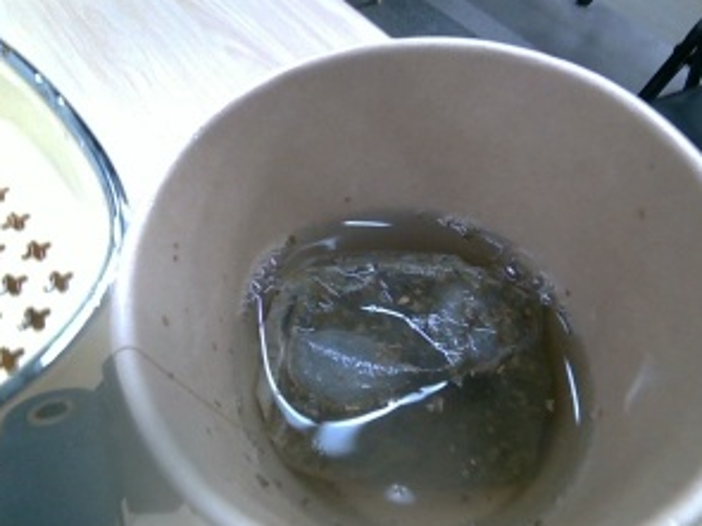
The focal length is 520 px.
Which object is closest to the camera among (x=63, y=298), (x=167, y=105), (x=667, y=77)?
(x=63, y=298)

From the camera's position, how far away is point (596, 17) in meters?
1.824

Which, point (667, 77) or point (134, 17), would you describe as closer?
point (134, 17)

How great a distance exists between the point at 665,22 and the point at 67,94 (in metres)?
1.425

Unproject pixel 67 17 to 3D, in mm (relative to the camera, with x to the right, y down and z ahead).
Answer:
(-202, -175, 369)

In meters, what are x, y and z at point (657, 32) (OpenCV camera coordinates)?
(0.767, -0.577, 1.284)

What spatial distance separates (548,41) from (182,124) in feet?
5.615

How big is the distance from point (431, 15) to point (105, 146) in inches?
65.40

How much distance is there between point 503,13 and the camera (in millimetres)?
1779

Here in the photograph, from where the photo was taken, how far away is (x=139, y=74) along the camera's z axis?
340 mm

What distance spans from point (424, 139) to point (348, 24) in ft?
1.033

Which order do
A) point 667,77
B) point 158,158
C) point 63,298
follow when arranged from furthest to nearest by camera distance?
point 667,77, point 158,158, point 63,298

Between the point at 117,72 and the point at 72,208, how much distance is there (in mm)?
236

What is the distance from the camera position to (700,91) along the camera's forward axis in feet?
2.608

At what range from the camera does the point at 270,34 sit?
382 millimetres

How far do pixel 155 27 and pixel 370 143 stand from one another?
1.050ft

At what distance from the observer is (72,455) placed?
5.7 centimetres

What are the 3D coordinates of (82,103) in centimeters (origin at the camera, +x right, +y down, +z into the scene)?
(-16.5, -9.8, 31.8)

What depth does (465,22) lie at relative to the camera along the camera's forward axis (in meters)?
1.720

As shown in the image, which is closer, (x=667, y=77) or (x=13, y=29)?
(x=13, y=29)

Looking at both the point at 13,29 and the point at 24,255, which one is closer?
the point at 24,255

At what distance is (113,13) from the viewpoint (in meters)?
0.379

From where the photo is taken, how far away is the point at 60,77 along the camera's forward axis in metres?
0.332
